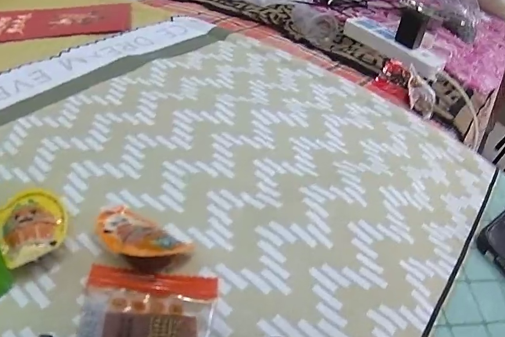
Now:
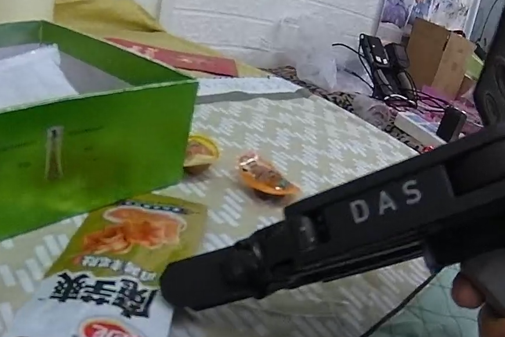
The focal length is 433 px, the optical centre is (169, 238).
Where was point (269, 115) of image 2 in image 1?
[165, 89]
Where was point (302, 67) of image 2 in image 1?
out of view
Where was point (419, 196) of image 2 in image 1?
out of view
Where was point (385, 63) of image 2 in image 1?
out of view
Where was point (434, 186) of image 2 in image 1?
out of view
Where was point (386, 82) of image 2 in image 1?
out of view
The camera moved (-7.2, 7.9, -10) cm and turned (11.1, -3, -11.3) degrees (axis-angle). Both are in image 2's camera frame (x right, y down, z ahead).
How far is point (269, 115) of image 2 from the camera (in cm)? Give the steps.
In image 1: (165, 89)
Lens distortion: too large to triangulate
Estimated depth ≈ 42.1 cm
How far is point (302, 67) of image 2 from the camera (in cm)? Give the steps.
In image 1: out of view, so can't triangulate
Estimated depth ≈ 89.4 cm
